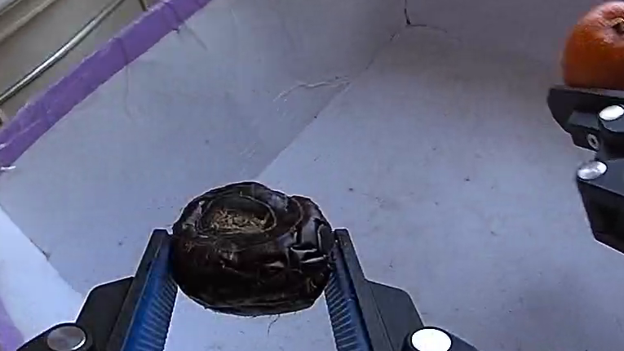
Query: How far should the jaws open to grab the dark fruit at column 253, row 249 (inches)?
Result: Approx. 1.4 inches
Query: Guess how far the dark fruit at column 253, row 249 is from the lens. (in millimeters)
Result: Approx. 106 millimeters
